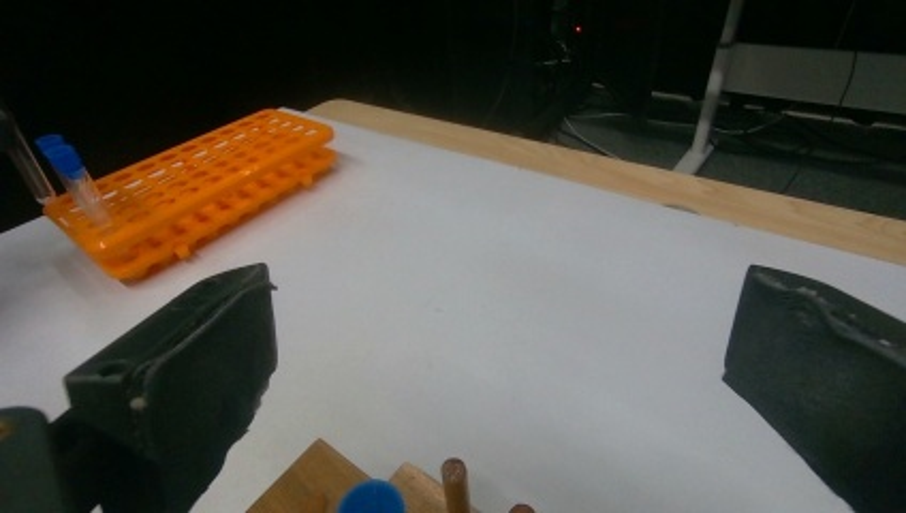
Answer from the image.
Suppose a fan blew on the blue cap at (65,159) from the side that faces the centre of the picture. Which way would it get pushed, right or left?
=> left
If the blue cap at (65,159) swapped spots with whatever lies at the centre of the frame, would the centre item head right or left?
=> left
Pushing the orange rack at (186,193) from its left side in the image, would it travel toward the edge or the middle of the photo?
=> the middle
